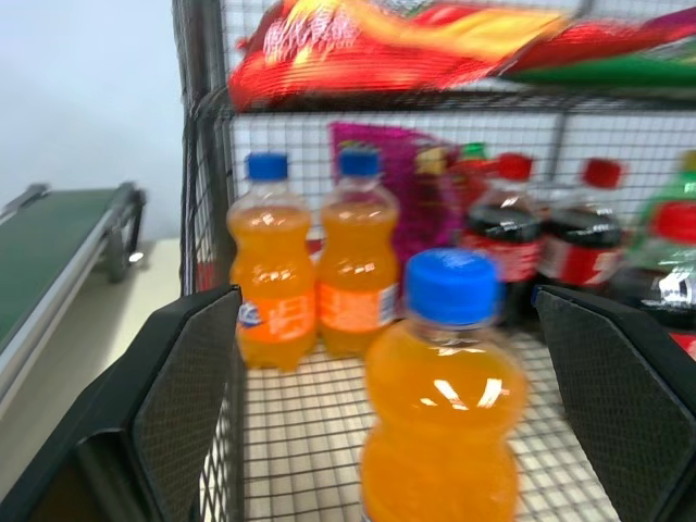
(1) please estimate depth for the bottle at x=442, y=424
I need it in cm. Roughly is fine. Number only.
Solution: 13
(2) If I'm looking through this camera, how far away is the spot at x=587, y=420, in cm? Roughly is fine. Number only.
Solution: 8
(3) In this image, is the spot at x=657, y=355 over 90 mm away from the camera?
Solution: nope
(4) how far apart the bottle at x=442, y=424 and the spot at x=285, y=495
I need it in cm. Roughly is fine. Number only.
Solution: 17
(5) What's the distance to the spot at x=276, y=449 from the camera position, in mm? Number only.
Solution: 282
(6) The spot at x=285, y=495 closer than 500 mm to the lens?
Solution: yep
